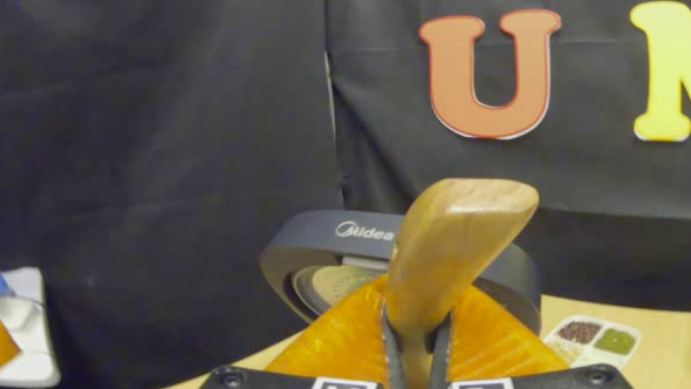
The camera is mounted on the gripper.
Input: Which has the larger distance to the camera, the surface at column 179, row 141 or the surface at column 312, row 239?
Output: the surface at column 179, row 141
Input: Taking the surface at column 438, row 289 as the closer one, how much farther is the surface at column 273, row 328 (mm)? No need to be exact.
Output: 1087 millimeters
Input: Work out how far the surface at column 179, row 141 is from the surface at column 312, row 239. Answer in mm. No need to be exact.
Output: 883 millimeters
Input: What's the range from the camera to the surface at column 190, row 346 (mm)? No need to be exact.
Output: 1088 millimeters
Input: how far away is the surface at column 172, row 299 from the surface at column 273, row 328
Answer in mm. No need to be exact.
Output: 346 millimeters
